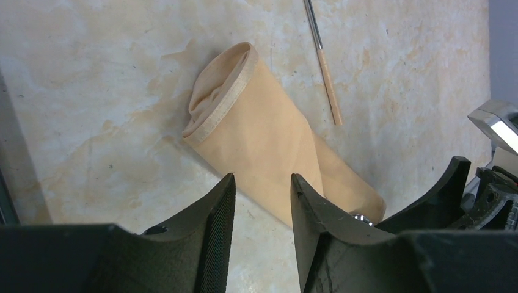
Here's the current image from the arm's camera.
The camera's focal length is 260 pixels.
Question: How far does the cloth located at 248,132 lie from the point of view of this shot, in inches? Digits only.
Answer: 7.3

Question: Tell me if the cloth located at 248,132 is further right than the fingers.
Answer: No

